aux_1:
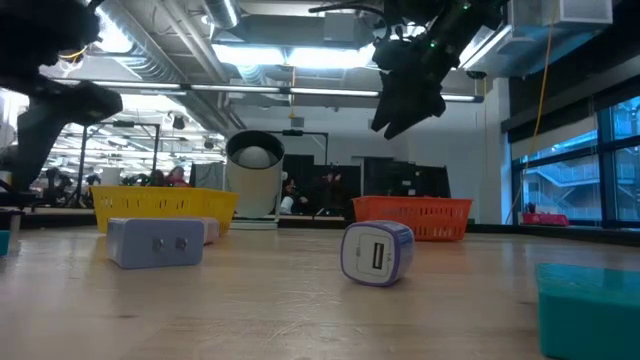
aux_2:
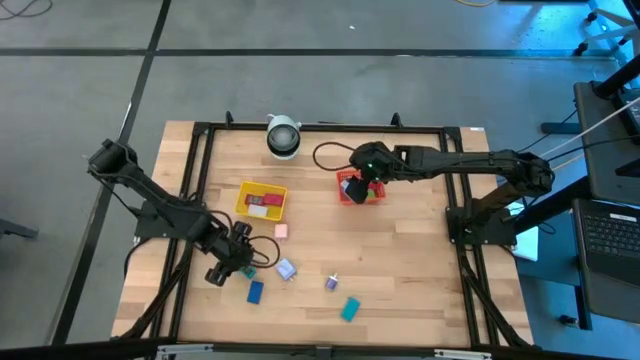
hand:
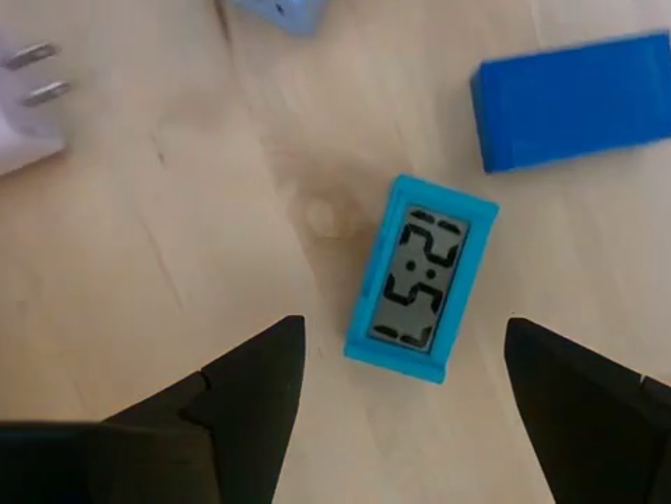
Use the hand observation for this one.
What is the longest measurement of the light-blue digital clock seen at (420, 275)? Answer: approximately 2.5 inches
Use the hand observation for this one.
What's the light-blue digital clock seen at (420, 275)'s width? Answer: approximately 1.4 inches
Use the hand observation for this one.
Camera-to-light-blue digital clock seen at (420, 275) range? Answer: approximately 6.0 inches
